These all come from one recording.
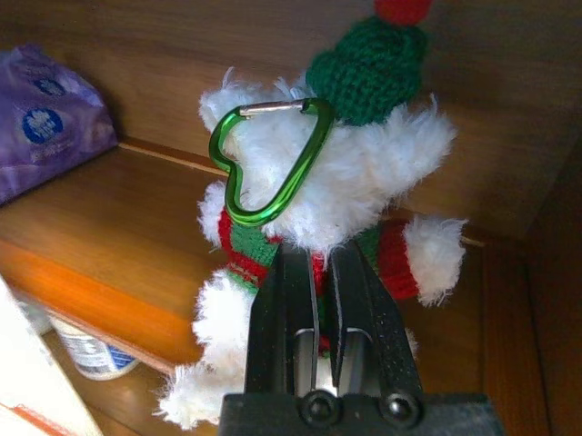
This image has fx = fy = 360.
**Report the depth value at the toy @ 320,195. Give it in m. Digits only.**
0.095

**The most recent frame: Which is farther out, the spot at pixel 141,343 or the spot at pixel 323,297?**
spot at pixel 141,343

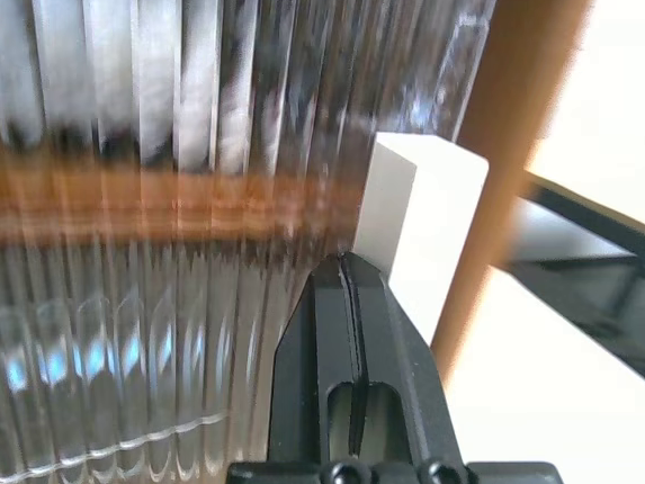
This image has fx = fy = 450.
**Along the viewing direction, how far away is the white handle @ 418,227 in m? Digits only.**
0.096

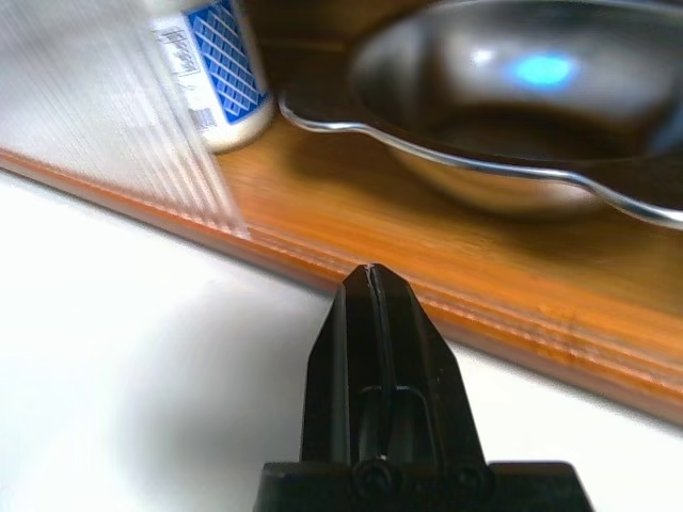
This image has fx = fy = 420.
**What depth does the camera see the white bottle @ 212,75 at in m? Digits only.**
0.187

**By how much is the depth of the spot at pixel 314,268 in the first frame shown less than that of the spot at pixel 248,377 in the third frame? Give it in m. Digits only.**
0.053

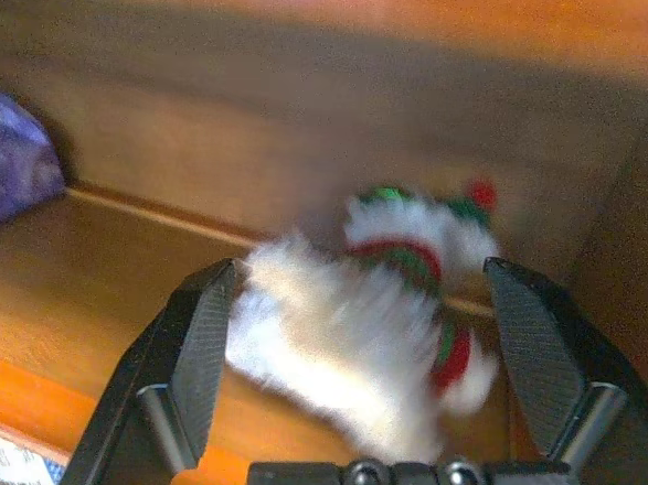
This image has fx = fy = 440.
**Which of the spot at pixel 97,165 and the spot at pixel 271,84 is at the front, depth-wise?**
spot at pixel 271,84

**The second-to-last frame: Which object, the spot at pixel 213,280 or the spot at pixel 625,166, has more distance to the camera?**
spot at pixel 213,280

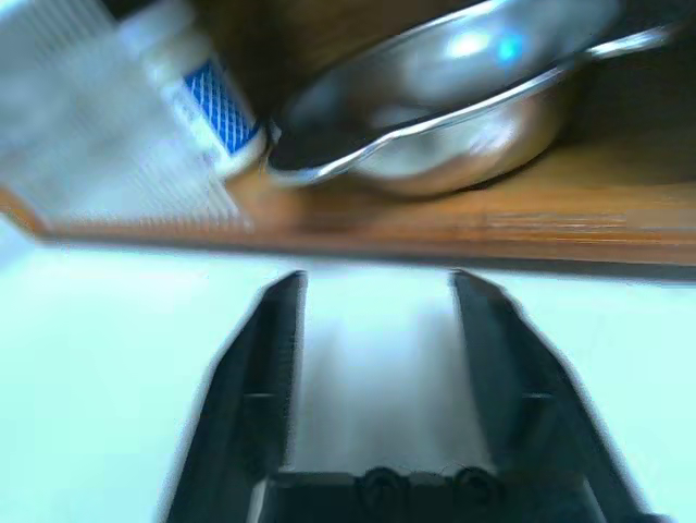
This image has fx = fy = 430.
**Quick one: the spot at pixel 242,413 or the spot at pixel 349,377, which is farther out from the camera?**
spot at pixel 349,377

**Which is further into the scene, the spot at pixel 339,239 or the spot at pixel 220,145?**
spot at pixel 220,145

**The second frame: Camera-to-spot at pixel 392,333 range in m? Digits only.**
0.078

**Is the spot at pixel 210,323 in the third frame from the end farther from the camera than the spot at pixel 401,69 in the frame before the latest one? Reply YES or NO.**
NO.

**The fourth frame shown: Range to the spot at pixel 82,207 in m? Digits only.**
0.296

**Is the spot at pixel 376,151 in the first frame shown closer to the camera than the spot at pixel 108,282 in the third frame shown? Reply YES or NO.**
YES.

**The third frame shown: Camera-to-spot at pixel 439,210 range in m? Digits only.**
0.155

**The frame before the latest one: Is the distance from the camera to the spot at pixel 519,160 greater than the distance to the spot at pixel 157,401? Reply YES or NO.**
YES.

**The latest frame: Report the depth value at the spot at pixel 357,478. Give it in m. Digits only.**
0.066

